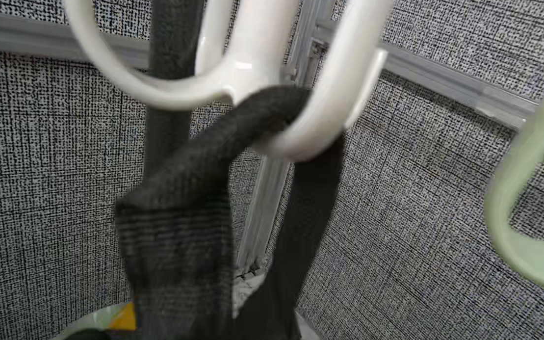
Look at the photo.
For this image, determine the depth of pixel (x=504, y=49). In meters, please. 0.365 metres
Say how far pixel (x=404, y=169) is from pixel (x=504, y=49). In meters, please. 0.187 metres
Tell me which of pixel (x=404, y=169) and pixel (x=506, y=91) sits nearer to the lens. pixel (x=506, y=91)
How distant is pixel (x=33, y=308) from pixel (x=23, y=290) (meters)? 0.037 metres
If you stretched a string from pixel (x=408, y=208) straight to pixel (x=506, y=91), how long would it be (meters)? 0.199 metres
